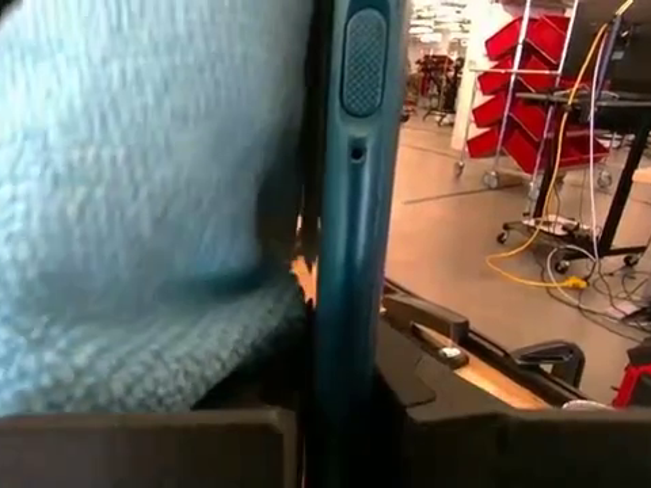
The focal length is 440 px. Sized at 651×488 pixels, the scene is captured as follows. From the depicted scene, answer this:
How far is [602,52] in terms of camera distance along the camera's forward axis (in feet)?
8.528

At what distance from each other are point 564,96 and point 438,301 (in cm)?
146.7

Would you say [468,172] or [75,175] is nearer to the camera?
[75,175]

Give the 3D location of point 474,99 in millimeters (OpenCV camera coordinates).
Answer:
(1404, -1380, 4364)

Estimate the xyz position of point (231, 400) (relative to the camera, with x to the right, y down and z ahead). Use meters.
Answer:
(-0.013, 0.021, 0.059)

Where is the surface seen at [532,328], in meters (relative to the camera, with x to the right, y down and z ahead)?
(0.988, 0.409, 2.227)

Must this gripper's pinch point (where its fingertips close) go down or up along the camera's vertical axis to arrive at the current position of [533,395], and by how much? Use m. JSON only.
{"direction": "down", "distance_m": 0.139}

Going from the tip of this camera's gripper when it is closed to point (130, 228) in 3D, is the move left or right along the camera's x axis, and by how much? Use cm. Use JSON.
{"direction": "left", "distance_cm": 2.8}

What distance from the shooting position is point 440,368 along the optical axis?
0.073 m

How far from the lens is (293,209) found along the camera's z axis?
0.083 metres

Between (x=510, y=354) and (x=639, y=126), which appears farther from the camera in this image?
(x=639, y=126)

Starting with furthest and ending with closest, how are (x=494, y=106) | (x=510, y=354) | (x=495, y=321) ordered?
(x=494, y=106) → (x=495, y=321) → (x=510, y=354)

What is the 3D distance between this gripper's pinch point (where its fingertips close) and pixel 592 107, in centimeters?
292.1

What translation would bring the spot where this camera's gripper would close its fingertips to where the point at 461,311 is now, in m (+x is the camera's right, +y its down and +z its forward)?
(0.686, 0.323, 2.213)

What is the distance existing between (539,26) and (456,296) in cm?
269.1

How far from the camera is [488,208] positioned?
154.20 inches

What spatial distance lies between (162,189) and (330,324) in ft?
0.109

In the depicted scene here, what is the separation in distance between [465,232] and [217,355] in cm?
345.2

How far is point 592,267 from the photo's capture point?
2818 mm

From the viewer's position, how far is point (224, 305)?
0.232ft

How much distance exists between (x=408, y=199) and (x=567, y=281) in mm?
1578

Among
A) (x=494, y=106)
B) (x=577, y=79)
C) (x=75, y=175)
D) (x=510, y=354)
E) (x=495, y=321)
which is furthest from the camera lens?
(x=494, y=106)

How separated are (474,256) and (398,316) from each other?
8.318 feet

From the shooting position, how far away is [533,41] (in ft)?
12.619

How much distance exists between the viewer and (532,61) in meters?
3.892

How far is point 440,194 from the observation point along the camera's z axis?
13.730ft

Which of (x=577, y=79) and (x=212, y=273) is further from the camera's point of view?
(x=577, y=79)
